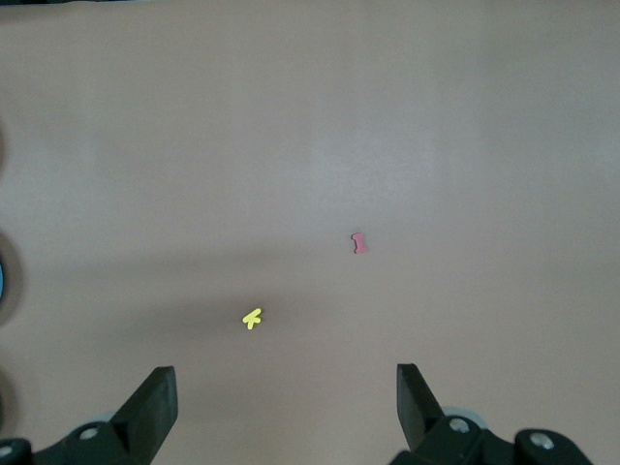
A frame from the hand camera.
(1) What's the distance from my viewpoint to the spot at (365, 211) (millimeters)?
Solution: Roughly 598 mm.
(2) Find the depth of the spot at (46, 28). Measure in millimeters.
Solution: The spot at (46, 28) sits about 567 mm away.
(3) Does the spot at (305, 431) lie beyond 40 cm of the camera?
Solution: yes
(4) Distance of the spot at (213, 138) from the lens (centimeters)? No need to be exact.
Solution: The camera is 58 cm from the spot at (213, 138).
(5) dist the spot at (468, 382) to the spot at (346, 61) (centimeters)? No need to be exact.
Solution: roughly 56 cm
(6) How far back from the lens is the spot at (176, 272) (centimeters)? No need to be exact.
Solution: 60 cm or so.
